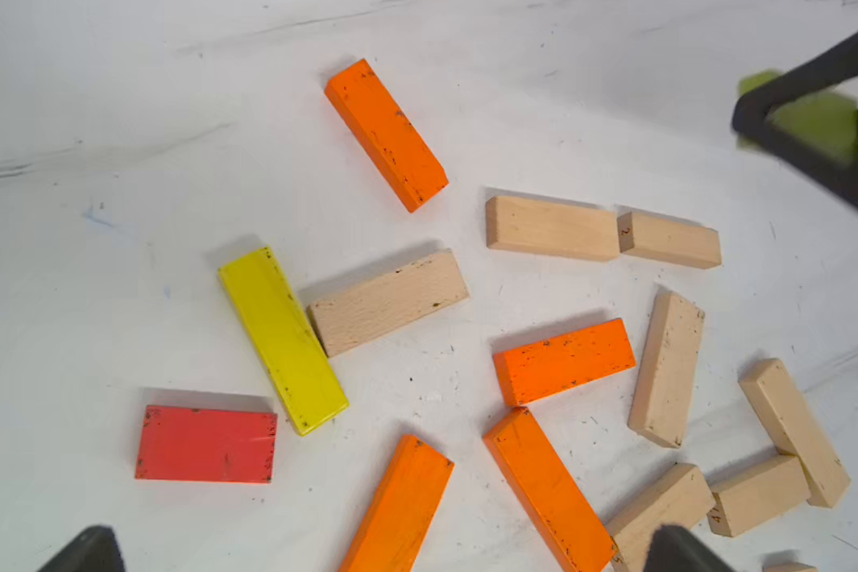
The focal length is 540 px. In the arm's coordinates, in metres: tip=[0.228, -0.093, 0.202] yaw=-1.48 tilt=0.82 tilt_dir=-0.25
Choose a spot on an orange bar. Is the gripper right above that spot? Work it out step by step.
Orange bar: pixel (383, 551)
Where the gripper would land: (239, 466)
Offset right in the picture ≈ 0.071 m
Offset up in the picture ≈ -0.038 m
Picture right, in the arm's axes = (cos(yaw), sin(yaw)) = (cos(-1.48), sin(-1.48)) = (0.091, -0.996)
Picture up, in the arm's axes = (-sin(yaw), cos(yaw)) = (0.996, 0.091)
Move = offset right × picture right + offset up × picture up = 0.071 × (0.091, -0.996) + (-0.038) × (0.996, 0.091) = (-0.031, -0.074) m
Goal = tip + move = (0.228, -0.093) + (-0.031, -0.074) = (0.197, -0.167) m
Length of the move = √((-0.031)² + (-0.074)²) = 0.080 m
Lined up (within 0.02 m)? 0.080 ≥ 0.02, so no
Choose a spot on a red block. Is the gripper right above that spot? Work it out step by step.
Red block: pixel (196, 444)
Where the gripper would land: (239, 466)
Offset right in the picture ≈ -0.020 m
Offset up in the picture ≈ 0.010 m
Picture right, in the arm's axes = (cos(yaw), sin(yaw)) = (cos(-1.48), sin(-1.48)) = (0.091, -0.996)
Picture up, in the arm's axes = (-sin(yaw), cos(yaw)) = (0.996, 0.091)
Move = offset right × picture right + offset up × picture up = -0.020 × (0.091, -0.996) + 0.010 × (0.996, 0.091) = (0.008, 0.021) m
Goal = tip + move = (0.228, -0.093) + (0.008, 0.021) = (0.236, -0.072) m
Length of the move = √(0.008² + 0.021²) = 0.022 m
Lined up (within 0.02 m)? 0.022 ≥ 0.02, so no
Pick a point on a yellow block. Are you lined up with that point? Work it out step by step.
Yellow block: pixel (255, 283)
Where the gripper would land: (239, 466)
Offset right in the picture ≈ 0.003 m
Offset up in the picture ≈ 0.083 m
Picture right, in the arm's axes = (cos(yaw), sin(yaw)) = (cos(-1.48), sin(-1.48)) = (0.091, -0.996)
Picture up, in the arm's axes = (-sin(yaw), cos(yaw)) = (0.996, 0.091)
Move = offset right × picture right + offset up × picture up = 0.003 × (0.091, -0.996) + 0.083 × (0.996, 0.091) = (0.083, 0.005) m
Goal = tip + move = (0.228, -0.093) + (0.083, 0.005) = (0.311, -0.088) m
Length of the move = √(0.083² + 0.005²) = 0.083 m
Lined up (within 0.02 m)? 0.083 ≥ 0.02, so no
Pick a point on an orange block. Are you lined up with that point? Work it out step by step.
Orange block: pixel (362, 101)
Where the gripper would land: (239, 466)
Offset right in the picture ≈ 0.059 m
Offset up in the picture ≈ 0.189 m
Picture right, in the arm's axes = (cos(yaw), sin(yaw)) = (cos(-1.48), sin(-1.48)) = (0.091, -0.996)
Picture up, in the arm's axes = (-sin(yaw), cos(yaw)) = (0.996, 0.091)
Move = offset right × picture right + offset up × picture up = 0.059 × (0.091, -0.996) + 0.189 × (0.996, 0.091) = (0.194, -0.042) m
Goal = tip + move = (0.228, -0.093) + (0.194, -0.042) = (0.422, -0.135) m
Length of the move = √(0.194² + (-0.042)²) = 0.198 m
Lined up (within 0.02 m)? 0.198 ≥ 0.02, so no
